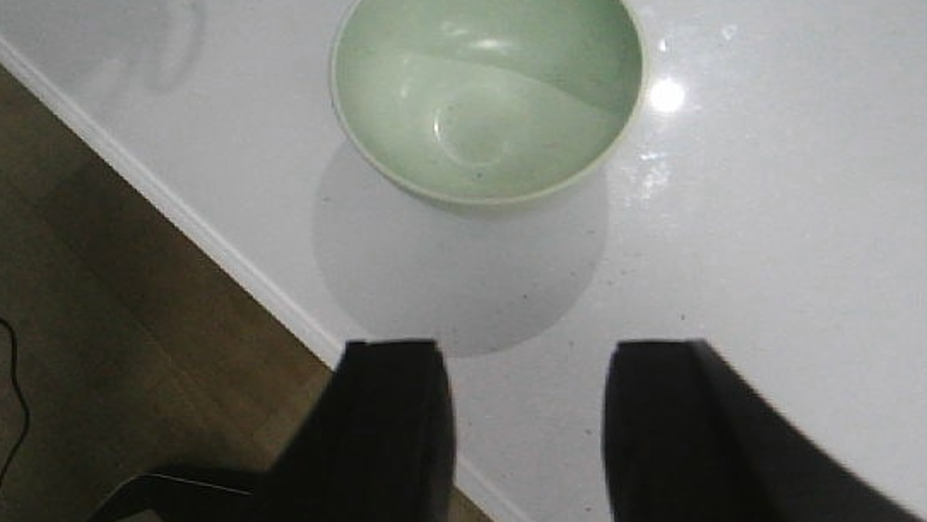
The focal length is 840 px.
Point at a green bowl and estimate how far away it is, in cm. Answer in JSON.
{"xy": [488, 59], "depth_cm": 42.1}
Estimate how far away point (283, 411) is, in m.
1.12
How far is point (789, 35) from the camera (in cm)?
43.3
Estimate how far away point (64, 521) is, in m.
1.07
